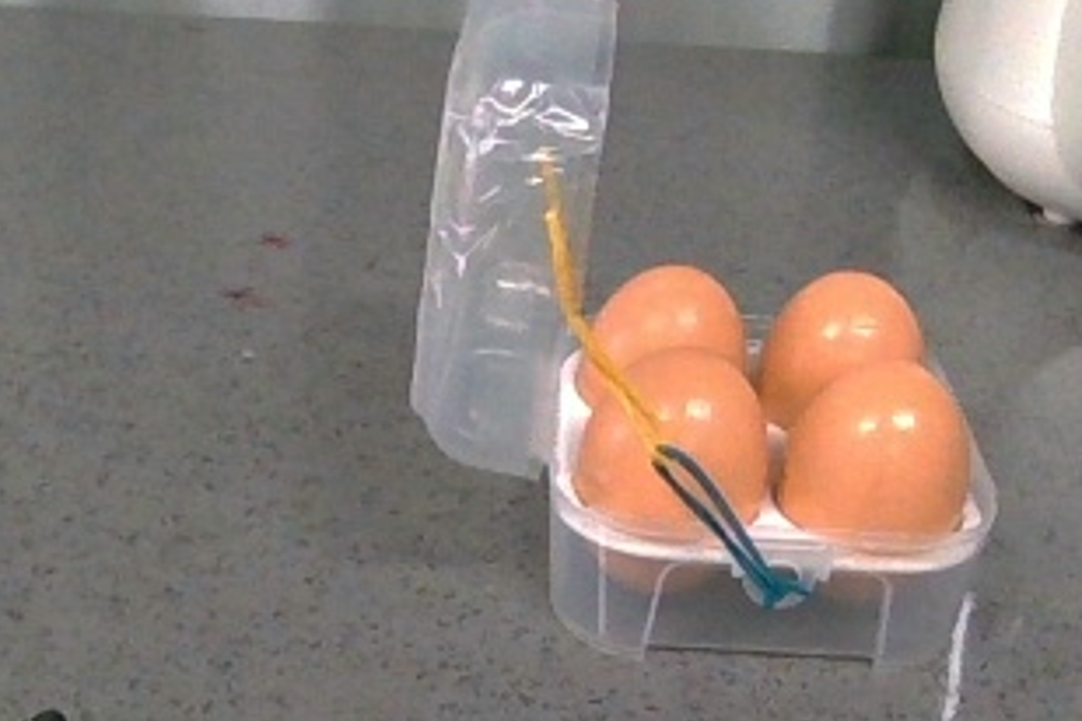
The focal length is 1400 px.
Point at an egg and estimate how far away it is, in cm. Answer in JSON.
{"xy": [873, 470], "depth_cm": 30.1}
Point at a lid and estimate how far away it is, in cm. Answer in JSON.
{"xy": [523, 99], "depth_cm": 26.0}
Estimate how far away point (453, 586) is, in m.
0.34
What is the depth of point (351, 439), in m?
0.39
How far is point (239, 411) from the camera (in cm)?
40.2
